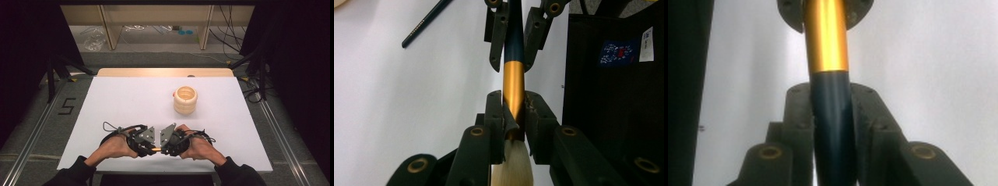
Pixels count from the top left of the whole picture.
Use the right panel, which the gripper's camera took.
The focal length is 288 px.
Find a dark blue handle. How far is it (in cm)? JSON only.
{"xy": [833, 146], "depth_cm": 8.1}
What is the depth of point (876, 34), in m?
0.17
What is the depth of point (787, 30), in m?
0.17
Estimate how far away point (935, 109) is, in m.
0.17
